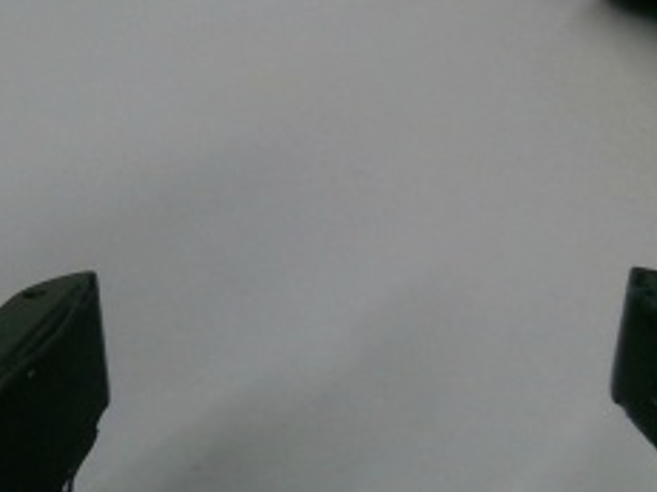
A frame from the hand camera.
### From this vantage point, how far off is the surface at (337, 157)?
194 mm.

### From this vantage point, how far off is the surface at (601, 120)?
220 mm.

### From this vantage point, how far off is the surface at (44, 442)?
73 mm.

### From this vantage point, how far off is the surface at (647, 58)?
248 mm.

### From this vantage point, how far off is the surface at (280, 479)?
132 mm.

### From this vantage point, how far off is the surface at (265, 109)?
203 mm.

